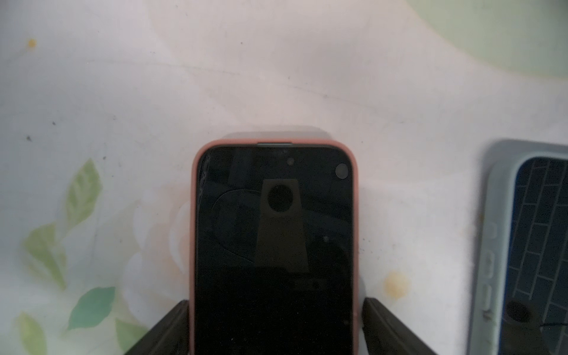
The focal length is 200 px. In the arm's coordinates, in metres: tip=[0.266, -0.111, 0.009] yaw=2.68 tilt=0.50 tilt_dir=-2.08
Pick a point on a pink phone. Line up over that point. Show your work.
Pink phone: pixel (304, 170)
Going straight down, the gripper lands at: (277, 302)
Error right in the picture ≈ 0.012 m
Error up in the picture ≈ 0.057 m
Picture right, in the arm's axes = (cos(yaw), sin(yaw)) = (cos(2.68), sin(2.68)) = (-0.895, 0.445)
Picture up, in the arm's axes = (-sin(yaw), cos(yaw)) = (-0.445, -0.895)
Move = error right × picture right + error up × picture up = 0.012 × (-0.895, 0.445) + 0.057 × (-0.445, -0.895) = (-0.036, -0.046) m
Target = tip + move = (0.266, -0.111) + (-0.036, -0.046) = (0.230, -0.157) m
Distance to move = √((-0.036)² + (-0.046)²) = 0.058 m
Lined up before the move (within 0.02 m)? 0.058 ≥ 0.02, so no
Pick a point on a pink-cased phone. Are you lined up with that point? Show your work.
Pink-cased phone: pixel (328, 142)
Going straight down, the gripper lands at: (277, 302)
Error right in the picture ≈ 0.025 m
Error up in the picture ≈ 0.072 m
Picture right, in the arm's axes = (cos(yaw), sin(yaw)) = (cos(2.68), sin(2.68)) = (-0.895, 0.445)
Picture up, in the arm's axes = (-sin(yaw), cos(yaw)) = (-0.445, -0.895)
Move = error right × picture right + error up × picture up = 0.025 × (-0.895, 0.445) + 0.072 × (-0.445, -0.895) = (-0.054, -0.053) m
Target = tip + move = (0.266, -0.111) + (-0.054, -0.053) = (0.212, -0.164) m
Distance to move = √((-0.054)² + (-0.053)²) = 0.076 m
Lined up (within 0.02 m)? 0.076 ≥ 0.02, so no
